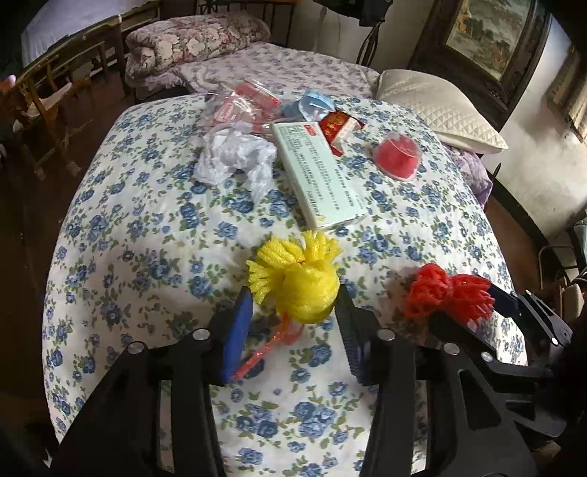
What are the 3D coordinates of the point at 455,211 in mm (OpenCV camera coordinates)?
(179, -25, 203)

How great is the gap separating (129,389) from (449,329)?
0.157 metres

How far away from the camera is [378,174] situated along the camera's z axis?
212mm

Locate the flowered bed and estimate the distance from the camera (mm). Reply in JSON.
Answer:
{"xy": [147, 228], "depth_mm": 148}

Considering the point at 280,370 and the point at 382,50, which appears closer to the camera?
the point at 280,370

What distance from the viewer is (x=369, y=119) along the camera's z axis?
0.271 metres

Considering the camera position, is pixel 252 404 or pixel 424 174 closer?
pixel 252 404

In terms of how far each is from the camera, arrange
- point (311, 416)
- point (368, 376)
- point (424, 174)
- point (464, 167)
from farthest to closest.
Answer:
point (464, 167) → point (424, 174) → point (311, 416) → point (368, 376)

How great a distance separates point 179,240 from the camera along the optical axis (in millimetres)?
147

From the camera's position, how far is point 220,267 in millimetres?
143

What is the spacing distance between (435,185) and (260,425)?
0.276 metres

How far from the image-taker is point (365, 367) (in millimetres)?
65

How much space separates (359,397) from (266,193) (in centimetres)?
16.3

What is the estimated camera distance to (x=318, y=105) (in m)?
0.197

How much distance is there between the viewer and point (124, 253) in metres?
0.135

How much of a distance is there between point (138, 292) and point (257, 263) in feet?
0.294

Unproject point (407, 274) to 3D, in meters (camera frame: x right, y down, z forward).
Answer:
(0.088, 0.031, 0.158)

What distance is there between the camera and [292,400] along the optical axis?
0.106 metres
